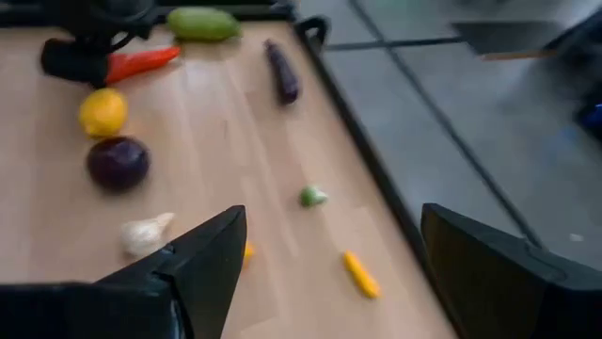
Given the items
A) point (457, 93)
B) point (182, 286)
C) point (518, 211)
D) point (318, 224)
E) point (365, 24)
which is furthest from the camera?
point (365, 24)

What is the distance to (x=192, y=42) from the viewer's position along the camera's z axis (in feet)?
1.841

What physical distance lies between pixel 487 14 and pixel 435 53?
1.176 meters

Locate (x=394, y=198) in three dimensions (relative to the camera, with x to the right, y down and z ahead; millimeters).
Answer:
(136, 41, 440)

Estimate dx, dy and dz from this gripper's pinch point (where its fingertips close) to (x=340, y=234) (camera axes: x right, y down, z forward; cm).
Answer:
(4.2, 6.7, 30.0)

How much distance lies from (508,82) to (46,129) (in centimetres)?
292.2

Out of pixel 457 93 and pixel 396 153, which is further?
pixel 457 93

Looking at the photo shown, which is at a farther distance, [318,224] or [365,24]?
[365,24]

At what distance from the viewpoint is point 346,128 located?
0.518 m

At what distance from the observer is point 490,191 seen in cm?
173.2

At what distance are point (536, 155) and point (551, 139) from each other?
0.836 ft

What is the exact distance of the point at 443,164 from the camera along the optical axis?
179.0 cm

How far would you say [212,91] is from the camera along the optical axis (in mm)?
503

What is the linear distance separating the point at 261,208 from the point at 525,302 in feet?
1.179

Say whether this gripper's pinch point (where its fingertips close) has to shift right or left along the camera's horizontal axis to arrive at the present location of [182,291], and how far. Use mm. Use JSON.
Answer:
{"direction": "left", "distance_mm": 35}

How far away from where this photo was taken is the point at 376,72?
7.087 feet

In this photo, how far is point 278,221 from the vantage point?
0.401 metres

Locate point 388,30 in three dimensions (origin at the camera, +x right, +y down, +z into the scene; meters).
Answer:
(0.718, -1.142, 2.492)

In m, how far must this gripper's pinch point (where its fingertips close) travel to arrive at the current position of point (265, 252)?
0.283

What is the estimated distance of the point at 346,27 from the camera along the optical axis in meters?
2.395

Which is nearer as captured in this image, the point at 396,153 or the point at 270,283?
the point at 270,283

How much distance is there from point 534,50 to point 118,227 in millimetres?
3607

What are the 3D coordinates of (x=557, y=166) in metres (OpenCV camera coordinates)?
(1.659, -0.024, 1.953)

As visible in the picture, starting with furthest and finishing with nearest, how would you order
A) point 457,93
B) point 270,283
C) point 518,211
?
point 457,93, point 518,211, point 270,283

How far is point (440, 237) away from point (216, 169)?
0.370 metres

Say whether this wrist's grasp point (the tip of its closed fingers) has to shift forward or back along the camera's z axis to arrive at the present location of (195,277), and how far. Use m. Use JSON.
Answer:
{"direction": "back", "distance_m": 0.040}

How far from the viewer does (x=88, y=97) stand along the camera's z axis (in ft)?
1.325
